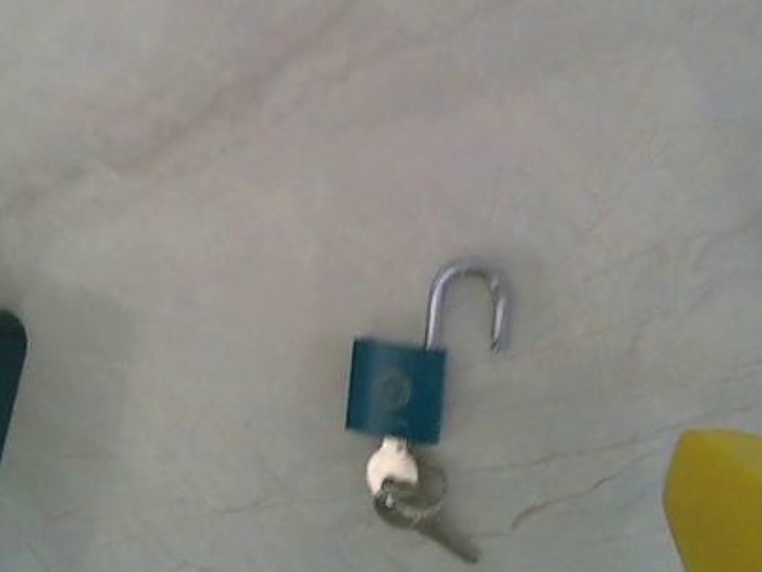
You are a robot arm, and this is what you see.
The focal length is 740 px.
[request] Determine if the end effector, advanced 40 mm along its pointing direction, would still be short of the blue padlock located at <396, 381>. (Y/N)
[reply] Y
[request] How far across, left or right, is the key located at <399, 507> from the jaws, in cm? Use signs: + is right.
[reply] 3.0
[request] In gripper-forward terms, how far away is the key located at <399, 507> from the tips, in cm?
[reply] 7.1
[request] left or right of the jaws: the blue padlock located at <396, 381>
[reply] right
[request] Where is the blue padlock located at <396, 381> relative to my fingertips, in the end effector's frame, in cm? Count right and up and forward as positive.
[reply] [2.9, -5.8, 8.6]
